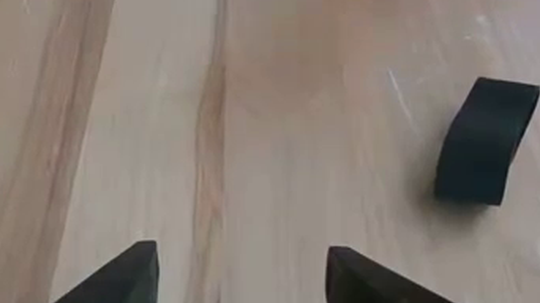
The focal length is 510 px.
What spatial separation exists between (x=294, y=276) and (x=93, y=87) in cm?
9.6

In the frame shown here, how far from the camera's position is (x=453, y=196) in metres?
0.171

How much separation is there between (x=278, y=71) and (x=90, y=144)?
0.079m

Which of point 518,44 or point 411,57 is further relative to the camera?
point 518,44

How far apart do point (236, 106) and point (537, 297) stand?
11.5cm

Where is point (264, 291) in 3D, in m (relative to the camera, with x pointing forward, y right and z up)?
(0.147, -0.002, -0.041)

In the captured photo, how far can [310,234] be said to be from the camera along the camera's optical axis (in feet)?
0.533

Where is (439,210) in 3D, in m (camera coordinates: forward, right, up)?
(0.180, 0.056, -0.020)

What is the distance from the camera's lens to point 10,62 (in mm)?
176

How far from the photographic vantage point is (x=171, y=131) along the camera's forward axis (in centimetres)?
17.4

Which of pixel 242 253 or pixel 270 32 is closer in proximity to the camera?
pixel 242 253

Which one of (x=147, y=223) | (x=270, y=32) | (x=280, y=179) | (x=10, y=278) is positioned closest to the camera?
(x=10, y=278)

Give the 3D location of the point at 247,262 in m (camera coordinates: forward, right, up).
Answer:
(0.151, -0.007, -0.033)

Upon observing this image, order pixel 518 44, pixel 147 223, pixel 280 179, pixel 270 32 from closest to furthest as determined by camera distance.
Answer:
pixel 147 223
pixel 280 179
pixel 270 32
pixel 518 44

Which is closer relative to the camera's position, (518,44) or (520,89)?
(520,89)

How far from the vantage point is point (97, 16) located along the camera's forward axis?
0.656ft

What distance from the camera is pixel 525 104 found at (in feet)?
0.600

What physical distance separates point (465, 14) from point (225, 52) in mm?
119

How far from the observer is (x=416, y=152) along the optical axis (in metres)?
0.193

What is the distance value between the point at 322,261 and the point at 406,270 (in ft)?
0.087

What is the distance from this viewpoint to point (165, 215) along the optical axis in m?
0.154

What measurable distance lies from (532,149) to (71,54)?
0.177m

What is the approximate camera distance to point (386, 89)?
8.27 inches
